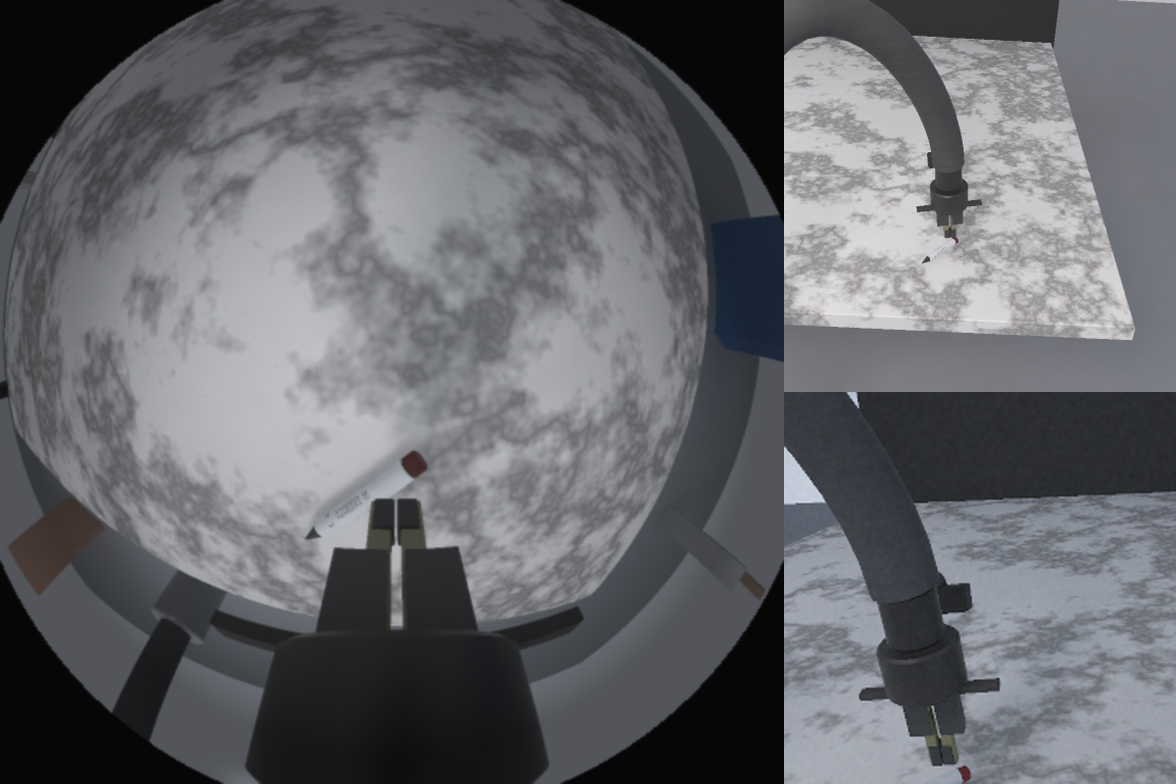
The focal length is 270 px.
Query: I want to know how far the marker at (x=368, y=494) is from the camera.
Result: Roughly 13 cm
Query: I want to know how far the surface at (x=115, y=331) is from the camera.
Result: Roughly 11 cm
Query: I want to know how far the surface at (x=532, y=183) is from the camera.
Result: Roughly 10 cm
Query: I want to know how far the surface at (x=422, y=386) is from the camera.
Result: Roughly 13 cm
